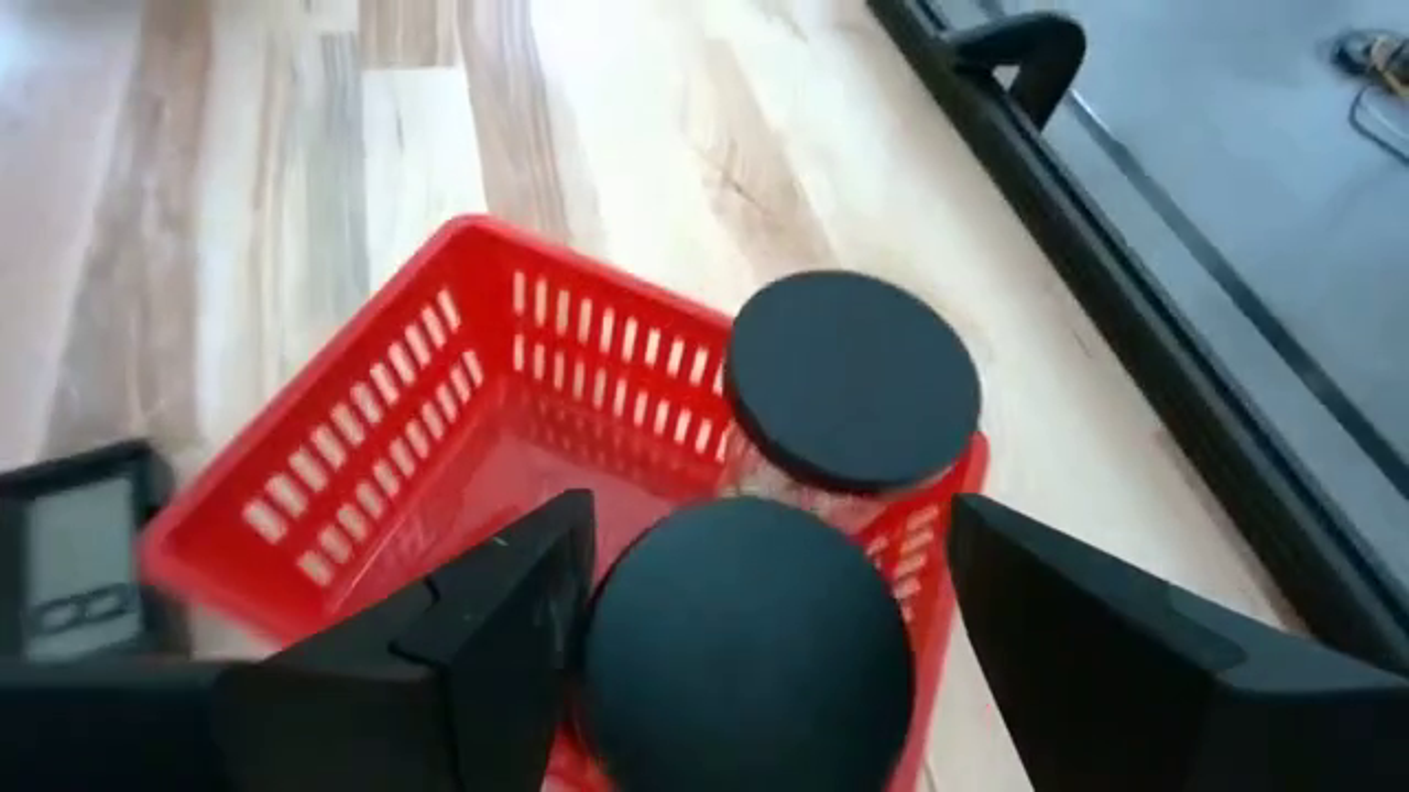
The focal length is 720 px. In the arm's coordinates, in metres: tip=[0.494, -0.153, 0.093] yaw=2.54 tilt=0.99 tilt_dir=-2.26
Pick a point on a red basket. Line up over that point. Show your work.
Red basket: pixel (353, 474)
Spot straight below the gripper: (774, 519)
Offset right in the image ~ -0.092 m
Offset up in the image ~ 0.042 m
Image right, in the arm's axes = (cos(yaw), sin(yaw)) = (cos(2.54), sin(2.54)) = (-0.824, 0.566)
Image up, in the arm's axes = (-sin(yaw), cos(yaw)) = (-0.566, -0.824)
Move = offset right * image right + offset up * image up = -0.092 * (-0.824, 0.566) + 0.042 * (-0.566, -0.824) = (0.052, -0.087) m
Goal = tip + move = (0.494, -0.153) + (0.052, -0.087) = (0.546, -0.240) m
Distance to move = sqrt(0.052**2 + (-0.087)**2) = 0.101 m
Lined up already (within 0.02 m)? 0.101 >= 0.02, so no
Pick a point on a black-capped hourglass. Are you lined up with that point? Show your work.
Black-capped hourglass: pixel (848, 386)
Spot straight below the gripper: (774, 519)
Offset right in the image ~ 0.014 m
Offset up in the image ~ 0.025 m
Image right, in the arm's axes = (cos(yaw), sin(yaw)) = (cos(2.54), sin(2.54)) = (-0.824, 0.566)
Image up, in the arm's axes = (-sin(yaw), cos(yaw)) = (-0.566, -0.824)
Move = offset right * image right + offset up * image up = 0.014 * (-0.824, 0.566) + 0.025 * (-0.566, -0.824) = (-0.026, -0.013) m
Goal = tip + move = (0.494, -0.153) + (-0.026, -0.013) = (0.468, -0.166) m
Distance to move = sqrt((-0.026)**2 + (-0.013)**2) = 0.029 m
Lined up (within 0.02 m)? 0.029 >= 0.02, so no
